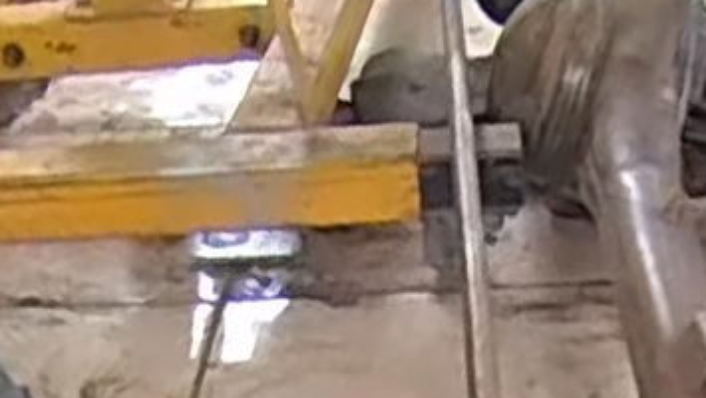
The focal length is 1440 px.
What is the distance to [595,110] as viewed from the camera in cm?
134.6

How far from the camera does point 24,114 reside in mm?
1822

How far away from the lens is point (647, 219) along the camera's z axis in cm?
118.4

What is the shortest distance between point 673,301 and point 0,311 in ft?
2.335

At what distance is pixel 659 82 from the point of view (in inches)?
52.81

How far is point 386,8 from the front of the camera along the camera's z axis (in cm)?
207.0

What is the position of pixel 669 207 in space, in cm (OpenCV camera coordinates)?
(26.2, 0.7, 120.9)

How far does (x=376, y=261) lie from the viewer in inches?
59.13

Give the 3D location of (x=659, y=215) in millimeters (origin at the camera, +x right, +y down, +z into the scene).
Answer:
(250, 14, 1189)

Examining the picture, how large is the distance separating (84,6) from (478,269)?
0.770 m

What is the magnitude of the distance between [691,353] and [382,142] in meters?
0.449

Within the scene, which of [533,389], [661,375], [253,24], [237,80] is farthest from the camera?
[237,80]

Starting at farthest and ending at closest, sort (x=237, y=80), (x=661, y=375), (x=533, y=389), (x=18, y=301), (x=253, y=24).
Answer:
(x=237, y=80) → (x=253, y=24) → (x=18, y=301) → (x=533, y=389) → (x=661, y=375)

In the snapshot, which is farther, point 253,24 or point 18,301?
point 253,24

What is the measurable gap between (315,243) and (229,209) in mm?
134

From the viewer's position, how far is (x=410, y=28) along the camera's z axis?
2.033 m

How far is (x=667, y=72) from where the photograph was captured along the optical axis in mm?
1349

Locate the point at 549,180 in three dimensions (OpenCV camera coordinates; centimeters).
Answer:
(19.3, -1.9, 142.1)

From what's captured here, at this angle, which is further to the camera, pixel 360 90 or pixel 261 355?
pixel 360 90

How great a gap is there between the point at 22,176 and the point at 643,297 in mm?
588

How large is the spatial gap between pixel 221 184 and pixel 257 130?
0.086m

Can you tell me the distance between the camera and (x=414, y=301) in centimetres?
144.6

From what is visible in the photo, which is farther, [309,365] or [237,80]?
[237,80]
